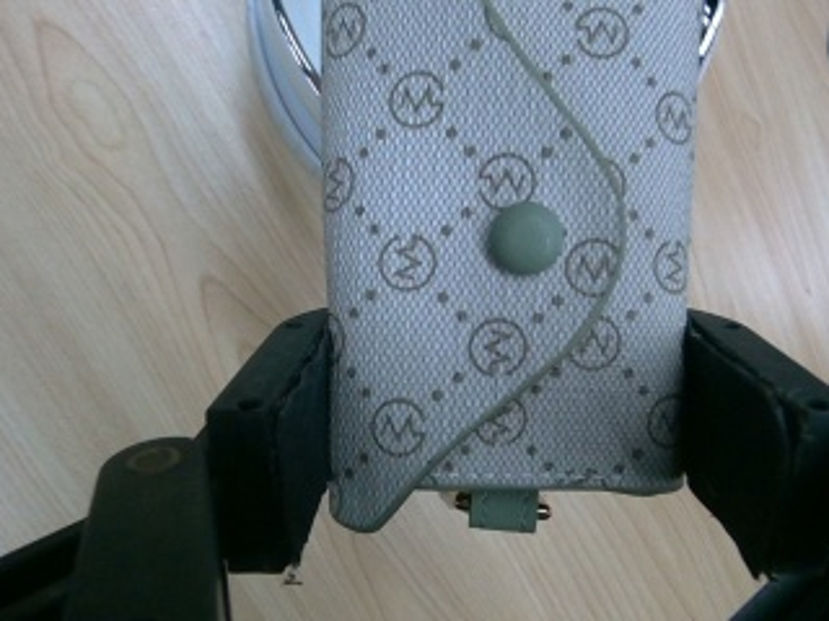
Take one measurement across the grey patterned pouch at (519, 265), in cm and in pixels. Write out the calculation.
Actual span ≈ 5.3 cm
Opposite edges: (330, 265), (685, 265)
Span in pixels = 685 − 330 = 355 px
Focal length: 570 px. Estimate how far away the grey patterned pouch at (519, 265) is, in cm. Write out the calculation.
Distance from the camera = focal length × actual span ÷ span in pixels = 570 × 5.3 ÷ 355 = 8.5 cm
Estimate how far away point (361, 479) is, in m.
0.087
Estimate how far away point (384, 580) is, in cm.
23.8
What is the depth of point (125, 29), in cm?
19.5
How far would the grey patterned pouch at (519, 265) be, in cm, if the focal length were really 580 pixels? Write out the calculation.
Distance from the camera = focal length × actual span ÷ span in pixels = 580 × 5.3 ÷ 355 = 8.7 cm
